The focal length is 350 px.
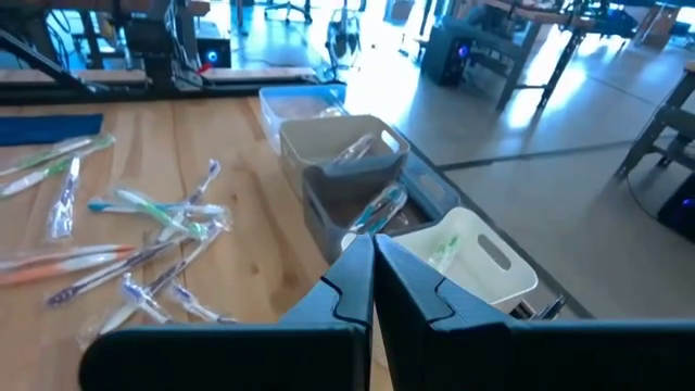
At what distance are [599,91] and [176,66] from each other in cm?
456.4

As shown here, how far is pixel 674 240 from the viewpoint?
77.59 inches

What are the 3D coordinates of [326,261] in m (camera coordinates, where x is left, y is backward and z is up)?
(0.026, -0.474, -0.092)

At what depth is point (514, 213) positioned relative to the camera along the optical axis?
6.541 ft

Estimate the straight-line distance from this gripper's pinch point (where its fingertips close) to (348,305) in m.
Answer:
0.047

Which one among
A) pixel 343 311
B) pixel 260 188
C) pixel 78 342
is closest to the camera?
pixel 343 311

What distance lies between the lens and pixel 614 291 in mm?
1608

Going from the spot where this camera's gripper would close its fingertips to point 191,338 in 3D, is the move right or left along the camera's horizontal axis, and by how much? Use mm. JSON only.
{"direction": "left", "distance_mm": 25}

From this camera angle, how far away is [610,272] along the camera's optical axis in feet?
5.605

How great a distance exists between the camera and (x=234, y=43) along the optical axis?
12.131 feet

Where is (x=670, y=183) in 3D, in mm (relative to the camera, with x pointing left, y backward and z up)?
(-2316, -2487, 64)

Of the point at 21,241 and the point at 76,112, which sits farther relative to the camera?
the point at 76,112

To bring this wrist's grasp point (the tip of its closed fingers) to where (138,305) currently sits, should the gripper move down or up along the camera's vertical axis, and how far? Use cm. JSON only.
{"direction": "down", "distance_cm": 10.4}

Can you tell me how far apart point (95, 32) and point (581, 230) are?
3513 mm

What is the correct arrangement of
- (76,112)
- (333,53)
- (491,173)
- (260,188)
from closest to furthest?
(260,188)
(76,112)
(491,173)
(333,53)

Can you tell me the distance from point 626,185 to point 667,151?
33.4cm

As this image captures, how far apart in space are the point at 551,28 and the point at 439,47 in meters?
0.996

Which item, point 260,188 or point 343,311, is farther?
point 260,188

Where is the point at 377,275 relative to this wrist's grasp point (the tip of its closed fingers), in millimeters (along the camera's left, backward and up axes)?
(2, 18, -3)

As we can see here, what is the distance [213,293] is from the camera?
1.346 feet

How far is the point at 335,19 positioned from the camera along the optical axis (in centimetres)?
352.2

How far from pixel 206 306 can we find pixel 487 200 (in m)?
1.928

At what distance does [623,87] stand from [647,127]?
2.506 metres

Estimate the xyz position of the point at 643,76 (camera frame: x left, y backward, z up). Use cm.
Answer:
(-385.3, -451.3, 149.1)

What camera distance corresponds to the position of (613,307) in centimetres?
153.2

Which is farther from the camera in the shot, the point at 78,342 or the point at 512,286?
the point at 512,286

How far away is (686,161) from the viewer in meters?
2.243
